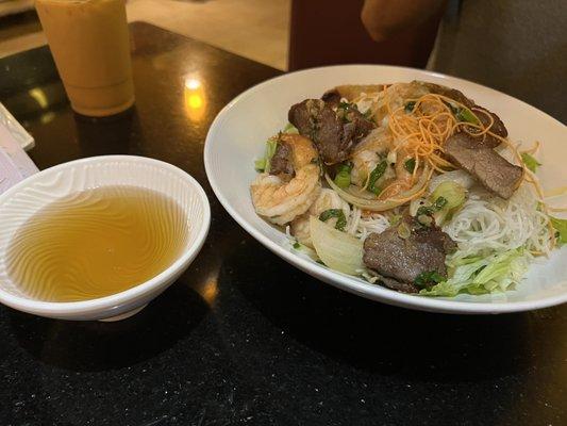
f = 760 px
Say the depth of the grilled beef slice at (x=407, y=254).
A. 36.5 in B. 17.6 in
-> B
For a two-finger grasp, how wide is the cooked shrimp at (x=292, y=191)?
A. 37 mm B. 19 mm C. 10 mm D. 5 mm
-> A
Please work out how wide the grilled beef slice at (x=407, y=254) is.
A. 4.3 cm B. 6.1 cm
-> A
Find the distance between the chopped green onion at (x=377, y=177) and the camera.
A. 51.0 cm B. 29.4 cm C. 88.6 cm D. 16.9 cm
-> A
